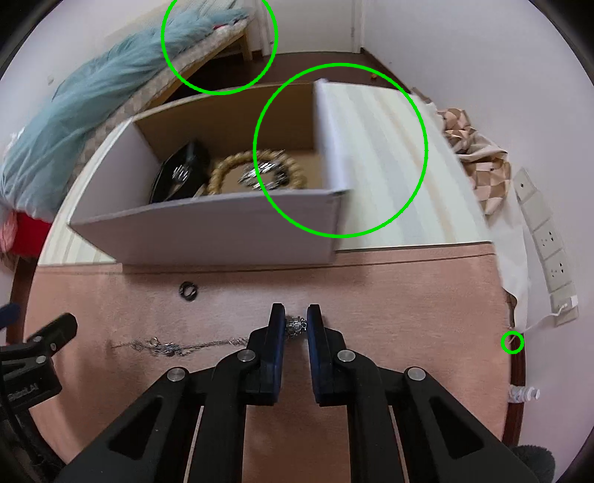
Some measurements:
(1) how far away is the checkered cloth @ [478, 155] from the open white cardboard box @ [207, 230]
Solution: Straight line: 68.3 cm.
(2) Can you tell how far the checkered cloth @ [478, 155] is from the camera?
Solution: 43.3 cm.
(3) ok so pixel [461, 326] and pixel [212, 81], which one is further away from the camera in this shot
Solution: The more distant is pixel [212, 81].
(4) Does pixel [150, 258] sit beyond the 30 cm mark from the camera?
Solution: no
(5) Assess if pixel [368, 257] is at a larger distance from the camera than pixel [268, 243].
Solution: yes
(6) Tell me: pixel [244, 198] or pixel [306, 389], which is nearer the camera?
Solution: Pixel [244, 198], it seems.
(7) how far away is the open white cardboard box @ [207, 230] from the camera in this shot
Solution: Roughly 10.8 cm.
